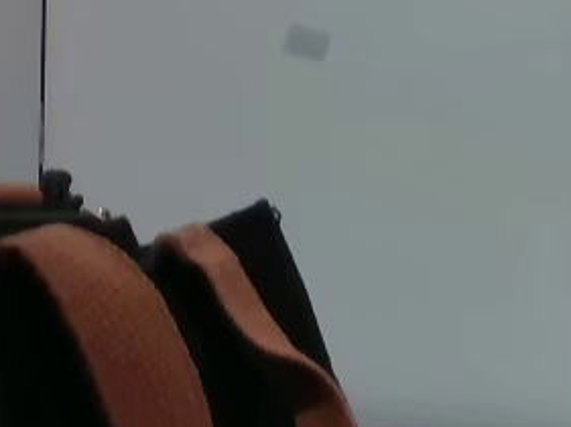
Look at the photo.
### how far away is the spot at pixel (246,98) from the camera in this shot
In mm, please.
Maybe 860 millimetres.

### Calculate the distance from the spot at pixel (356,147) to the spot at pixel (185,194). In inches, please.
Best guess: 5.2 inches.

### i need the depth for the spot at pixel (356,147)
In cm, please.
Roughly 83.8 centimetres.

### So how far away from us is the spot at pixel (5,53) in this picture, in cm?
86.0 centimetres, roughly.

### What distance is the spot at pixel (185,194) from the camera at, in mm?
Estimated at 884 millimetres.

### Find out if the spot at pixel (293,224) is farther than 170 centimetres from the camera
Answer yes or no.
no

